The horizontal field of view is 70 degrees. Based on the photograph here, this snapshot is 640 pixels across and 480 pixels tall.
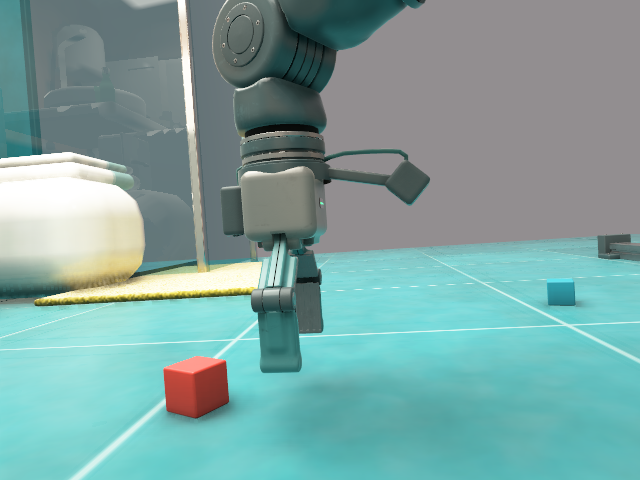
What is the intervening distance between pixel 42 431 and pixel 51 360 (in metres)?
0.236

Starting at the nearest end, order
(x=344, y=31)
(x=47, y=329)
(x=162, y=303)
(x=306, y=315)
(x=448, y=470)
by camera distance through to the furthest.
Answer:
(x=448, y=470), (x=344, y=31), (x=306, y=315), (x=47, y=329), (x=162, y=303)

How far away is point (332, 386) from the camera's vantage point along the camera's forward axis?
15.11 inches

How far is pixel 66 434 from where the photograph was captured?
1.060ft

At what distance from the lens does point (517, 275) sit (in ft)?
3.321

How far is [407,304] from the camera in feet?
2.447

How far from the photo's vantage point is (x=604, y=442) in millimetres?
261

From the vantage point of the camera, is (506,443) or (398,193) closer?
(506,443)

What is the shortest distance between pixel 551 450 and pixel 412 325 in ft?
1.100

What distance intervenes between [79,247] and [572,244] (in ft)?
5.830

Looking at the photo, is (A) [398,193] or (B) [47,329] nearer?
(A) [398,193]

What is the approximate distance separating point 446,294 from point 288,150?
1.919 feet

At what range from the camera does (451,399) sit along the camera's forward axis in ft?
1.111

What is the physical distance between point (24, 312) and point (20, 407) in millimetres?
687

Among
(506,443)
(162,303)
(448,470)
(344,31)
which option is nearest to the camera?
(448,470)

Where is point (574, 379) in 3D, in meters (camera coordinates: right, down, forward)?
(0.202, 0.111, 0.362)

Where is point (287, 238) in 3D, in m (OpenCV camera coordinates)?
(-0.022, -0.001, 0.313)

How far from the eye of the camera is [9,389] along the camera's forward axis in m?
0.437

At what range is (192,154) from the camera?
4.823 feet

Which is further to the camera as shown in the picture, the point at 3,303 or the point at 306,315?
the point at 3,303

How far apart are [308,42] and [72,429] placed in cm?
32.6

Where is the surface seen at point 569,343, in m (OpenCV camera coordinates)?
(0.253, 0.105, 0.462)

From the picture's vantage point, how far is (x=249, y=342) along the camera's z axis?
22.03 inches
